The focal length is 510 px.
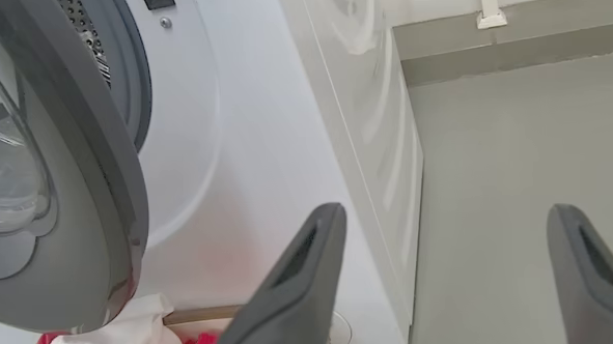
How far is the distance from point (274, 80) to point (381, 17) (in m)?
0.388

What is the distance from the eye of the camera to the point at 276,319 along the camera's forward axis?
8.2 cm

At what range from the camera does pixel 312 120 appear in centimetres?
44.9

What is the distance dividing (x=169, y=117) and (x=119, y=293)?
0.532ft

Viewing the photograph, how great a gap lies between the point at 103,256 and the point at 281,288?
344 millimetres

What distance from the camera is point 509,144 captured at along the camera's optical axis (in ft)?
3.090

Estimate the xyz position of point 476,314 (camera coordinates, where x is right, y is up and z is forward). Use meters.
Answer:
(0.221, -0.190, 0.643)

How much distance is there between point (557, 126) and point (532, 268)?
0.393 m

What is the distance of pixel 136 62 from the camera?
1.565ft

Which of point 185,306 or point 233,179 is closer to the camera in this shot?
point 233,179

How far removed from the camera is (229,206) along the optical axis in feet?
1.724

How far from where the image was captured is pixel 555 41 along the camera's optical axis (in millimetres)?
1128

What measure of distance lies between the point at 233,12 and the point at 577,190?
619 millimetres

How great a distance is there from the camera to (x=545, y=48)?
3.748 ft

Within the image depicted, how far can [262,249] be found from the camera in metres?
0.551

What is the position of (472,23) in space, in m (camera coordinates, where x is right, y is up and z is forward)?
(0.440, 0.406, 1.315)

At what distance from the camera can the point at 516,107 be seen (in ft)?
3.442

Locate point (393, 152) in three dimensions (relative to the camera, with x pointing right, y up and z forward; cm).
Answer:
(12.1, 2.8, 71.0)

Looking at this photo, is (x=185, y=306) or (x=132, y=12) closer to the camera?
(x=132, y=12)

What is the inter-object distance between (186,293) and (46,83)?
1.149 feet
